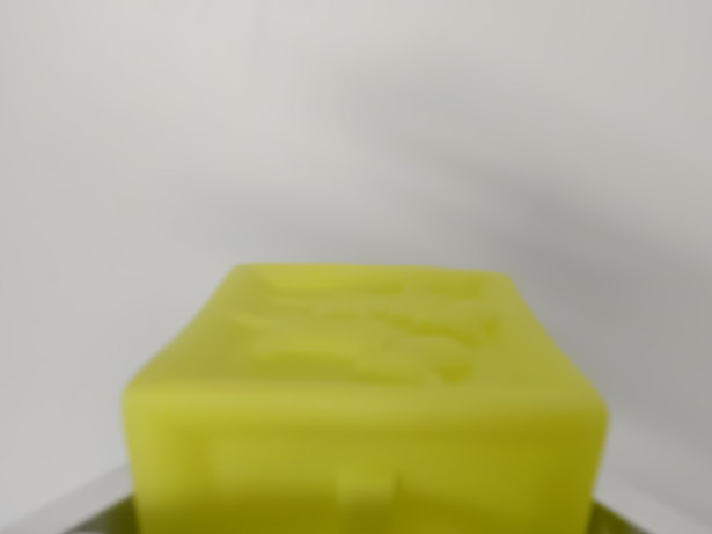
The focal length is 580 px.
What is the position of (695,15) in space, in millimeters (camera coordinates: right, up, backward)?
(192, 142, -330)

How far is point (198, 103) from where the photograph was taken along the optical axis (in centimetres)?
34.9

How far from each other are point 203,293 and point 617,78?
284 millimetres

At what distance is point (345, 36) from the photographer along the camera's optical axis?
0.338 meters

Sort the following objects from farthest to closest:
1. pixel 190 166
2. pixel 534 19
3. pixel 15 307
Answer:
pixel 15 307
pixel 190 166
pixel 534 19

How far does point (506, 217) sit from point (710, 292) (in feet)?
0.468

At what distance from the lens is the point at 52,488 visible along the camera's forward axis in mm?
427

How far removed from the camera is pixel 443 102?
34.6 cm

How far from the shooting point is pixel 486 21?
0.334 metres

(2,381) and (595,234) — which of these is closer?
(595,234)

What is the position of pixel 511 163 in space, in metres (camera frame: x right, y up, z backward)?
(0.094, 0.063, -0.355)

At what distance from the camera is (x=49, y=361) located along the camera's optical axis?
397mm

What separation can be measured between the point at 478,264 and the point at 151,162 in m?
0.212

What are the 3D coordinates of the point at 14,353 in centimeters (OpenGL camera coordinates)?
(-22.6, -5.8, -39.6)

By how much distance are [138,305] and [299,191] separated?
13.0 cm

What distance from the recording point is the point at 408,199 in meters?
0.362

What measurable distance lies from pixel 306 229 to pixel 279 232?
0.055 feet

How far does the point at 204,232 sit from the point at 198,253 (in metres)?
0.014

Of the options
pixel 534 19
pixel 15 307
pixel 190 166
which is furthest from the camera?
pixel 15 307

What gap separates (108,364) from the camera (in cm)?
39.7

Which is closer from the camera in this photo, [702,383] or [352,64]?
[352,64]

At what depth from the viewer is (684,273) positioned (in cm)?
37.2

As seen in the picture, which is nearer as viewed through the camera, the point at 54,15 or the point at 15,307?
the point at 54,15
